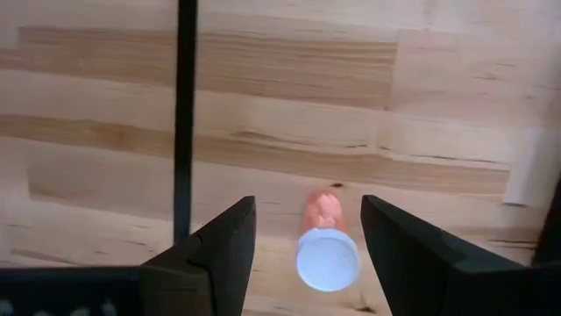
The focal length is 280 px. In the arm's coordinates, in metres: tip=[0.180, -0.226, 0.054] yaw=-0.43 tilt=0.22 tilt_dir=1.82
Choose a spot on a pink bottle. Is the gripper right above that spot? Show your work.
Pink bottle: pixel (326, 241)
Spot straight below the gripper: (319, 169)
Error right in the image ≈ 0.005 m
Error up in the image ≈ -0.016 m
Image right, in the arm's axes = (cos(yaw), sin(yaw)) = (cos(-0.43), sin(-0.43)) = (0.909, -0.417)
Image up, in the arm's axes = (-sin(yaw), cos(yaw)) = (0.417, 0.909)
Move = error right × image right + error up × image up = 0.005 × (0.909, -0.417) + (-0.016) × (0.417, 0.909) = (-0.002, -0.017) m
New position = tip + move = (0.180, -0.226) + (-0.002, -0.017) = (0.178, -0.243) m
Distance to move = √((-0.002)² + (-0.017)²) = 0.017 m
Lined up (within 0.02 m)? 0.017 < 0.02, so yes
